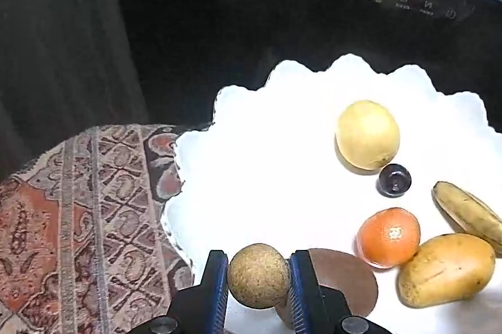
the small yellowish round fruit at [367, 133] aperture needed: 5 cm
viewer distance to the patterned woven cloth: 26 cm
